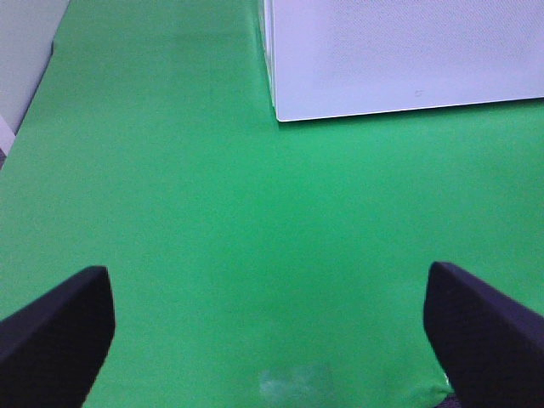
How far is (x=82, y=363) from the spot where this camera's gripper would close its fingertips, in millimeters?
50

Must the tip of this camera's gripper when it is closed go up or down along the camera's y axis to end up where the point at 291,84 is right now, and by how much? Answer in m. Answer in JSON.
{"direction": "up", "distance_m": 0.148}

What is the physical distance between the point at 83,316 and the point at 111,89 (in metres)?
0.573

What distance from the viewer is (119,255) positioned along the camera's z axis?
0.427 meters

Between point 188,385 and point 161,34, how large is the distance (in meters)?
0.572

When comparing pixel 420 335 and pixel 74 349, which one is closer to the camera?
pixel 74 349

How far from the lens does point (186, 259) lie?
419 mm

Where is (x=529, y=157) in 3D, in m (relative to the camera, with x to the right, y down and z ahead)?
(0.295, -0.032, 0.483)

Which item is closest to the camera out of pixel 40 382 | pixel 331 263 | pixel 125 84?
pixel 40 382

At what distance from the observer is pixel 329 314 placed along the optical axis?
1.222 feet

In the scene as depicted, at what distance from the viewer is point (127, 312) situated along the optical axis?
385mm

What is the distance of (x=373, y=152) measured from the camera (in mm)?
503

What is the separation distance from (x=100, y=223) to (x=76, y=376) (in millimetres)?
380

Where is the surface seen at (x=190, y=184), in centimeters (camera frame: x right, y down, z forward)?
(-9.2, -0.1, 48.4)

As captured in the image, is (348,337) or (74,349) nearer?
(74,349)

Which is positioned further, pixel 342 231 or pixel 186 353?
pixel 342 231

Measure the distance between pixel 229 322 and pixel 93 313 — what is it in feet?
0.920

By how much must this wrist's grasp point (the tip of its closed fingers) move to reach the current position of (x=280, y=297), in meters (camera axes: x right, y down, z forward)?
(0.010, 0.071, 0.265)

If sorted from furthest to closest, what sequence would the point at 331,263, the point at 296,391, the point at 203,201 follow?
the point at 203,201 > the point at 331,263 > the point at 296,391

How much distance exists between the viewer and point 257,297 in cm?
38.8

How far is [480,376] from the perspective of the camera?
95 millimetres

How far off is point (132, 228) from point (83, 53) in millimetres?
385

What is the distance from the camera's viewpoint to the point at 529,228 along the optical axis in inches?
16.59

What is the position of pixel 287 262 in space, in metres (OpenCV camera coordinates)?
(0.017, 0.075, 0.410)

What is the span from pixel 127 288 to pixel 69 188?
16.4 cm

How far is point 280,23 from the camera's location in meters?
0.429

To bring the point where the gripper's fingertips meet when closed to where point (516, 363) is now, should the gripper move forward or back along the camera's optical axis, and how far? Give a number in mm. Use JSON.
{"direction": "back", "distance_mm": 39}
